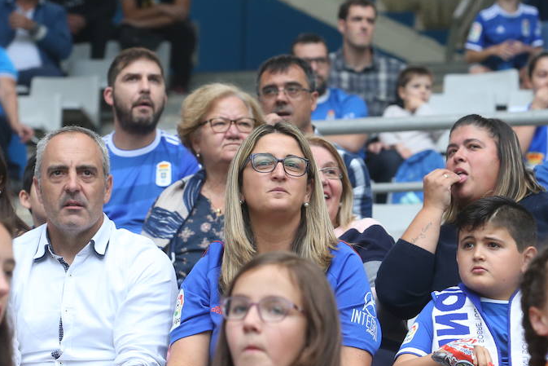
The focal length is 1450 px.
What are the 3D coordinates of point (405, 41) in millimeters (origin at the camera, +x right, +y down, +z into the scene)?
(958, -1030, 10630)

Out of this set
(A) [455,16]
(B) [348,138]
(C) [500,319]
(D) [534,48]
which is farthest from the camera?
(A) [455,16]

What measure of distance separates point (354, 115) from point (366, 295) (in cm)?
354

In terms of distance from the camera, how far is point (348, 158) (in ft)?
17.0

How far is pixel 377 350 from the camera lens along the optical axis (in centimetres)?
354

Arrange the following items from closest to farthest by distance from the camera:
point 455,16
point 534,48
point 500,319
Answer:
point 500,319, point 534,48, point 455,16

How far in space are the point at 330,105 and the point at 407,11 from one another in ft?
15.0

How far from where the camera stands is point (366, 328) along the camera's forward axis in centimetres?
328

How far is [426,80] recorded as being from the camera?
279 inches

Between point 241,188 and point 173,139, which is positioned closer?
point 241,188

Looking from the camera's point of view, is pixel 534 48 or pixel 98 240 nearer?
pixel 98 240

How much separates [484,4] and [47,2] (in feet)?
12.8

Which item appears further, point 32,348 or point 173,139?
point 173,139

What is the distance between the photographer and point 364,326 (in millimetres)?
3281

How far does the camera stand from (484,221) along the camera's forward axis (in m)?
3.53

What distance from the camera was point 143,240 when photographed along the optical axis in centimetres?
385

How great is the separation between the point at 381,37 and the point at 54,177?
702 cm

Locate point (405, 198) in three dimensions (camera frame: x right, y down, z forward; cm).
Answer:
(58, 7, 644)

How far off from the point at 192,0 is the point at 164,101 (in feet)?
20.1

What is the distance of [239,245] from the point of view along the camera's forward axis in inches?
136

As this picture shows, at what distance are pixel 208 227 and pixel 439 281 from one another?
0.81 m

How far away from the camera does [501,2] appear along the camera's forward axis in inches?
346

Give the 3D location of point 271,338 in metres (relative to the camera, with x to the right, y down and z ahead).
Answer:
(0.00, 0.28, 2.58)
